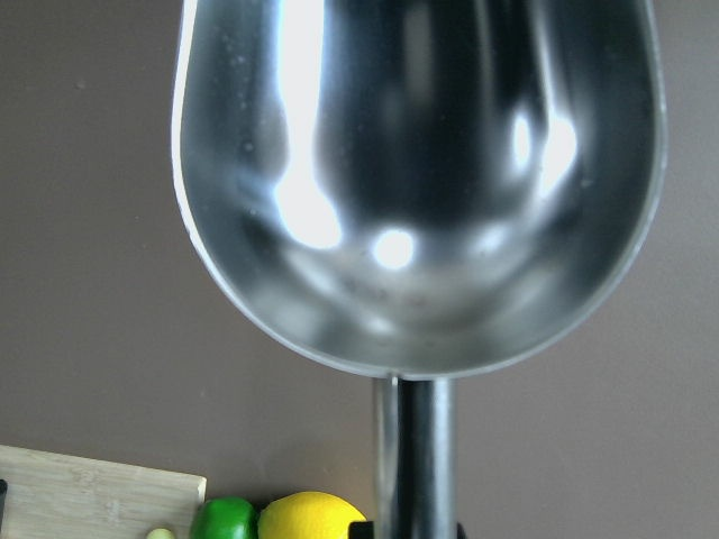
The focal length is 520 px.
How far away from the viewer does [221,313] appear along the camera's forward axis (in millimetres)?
377

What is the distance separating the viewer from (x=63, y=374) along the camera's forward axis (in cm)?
38.6

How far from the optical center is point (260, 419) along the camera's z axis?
15.33 inches

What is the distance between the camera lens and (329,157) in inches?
5.74

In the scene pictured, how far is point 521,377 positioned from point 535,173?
27.0 centimetres

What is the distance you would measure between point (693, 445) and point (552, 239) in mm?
348

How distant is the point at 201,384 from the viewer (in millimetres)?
386

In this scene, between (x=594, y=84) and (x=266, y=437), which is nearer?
(x=594, y=84)

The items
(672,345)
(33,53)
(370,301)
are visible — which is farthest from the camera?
(672,345)

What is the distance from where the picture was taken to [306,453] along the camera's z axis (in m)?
0.393

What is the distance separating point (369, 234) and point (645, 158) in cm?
7.4

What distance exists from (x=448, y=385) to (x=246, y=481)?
0.334 meters

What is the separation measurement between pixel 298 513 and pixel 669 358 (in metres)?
0.288

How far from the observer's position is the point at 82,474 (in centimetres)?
38.0

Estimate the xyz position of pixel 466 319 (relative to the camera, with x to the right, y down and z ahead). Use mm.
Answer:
(27, 13, 134)

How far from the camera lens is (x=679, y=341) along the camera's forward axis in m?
0.376

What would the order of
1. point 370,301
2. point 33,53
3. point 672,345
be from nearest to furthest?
point 370,301
point 33,53
point 672,345

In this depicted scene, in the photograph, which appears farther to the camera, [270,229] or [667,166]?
[667,166]

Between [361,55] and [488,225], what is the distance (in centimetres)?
5.9

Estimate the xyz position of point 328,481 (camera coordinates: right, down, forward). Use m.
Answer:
(-0.025, 0.163, 0.396)

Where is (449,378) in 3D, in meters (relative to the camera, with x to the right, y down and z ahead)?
(0.019, 0.024, 0.112)

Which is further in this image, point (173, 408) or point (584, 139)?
point (173, 408)

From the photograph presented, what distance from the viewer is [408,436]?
0.108m
